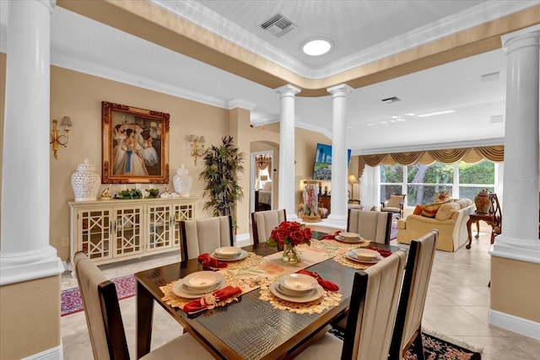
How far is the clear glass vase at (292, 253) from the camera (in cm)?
167.6
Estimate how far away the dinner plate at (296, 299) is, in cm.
117.7
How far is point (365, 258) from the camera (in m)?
1.69
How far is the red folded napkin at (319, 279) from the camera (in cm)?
130.2
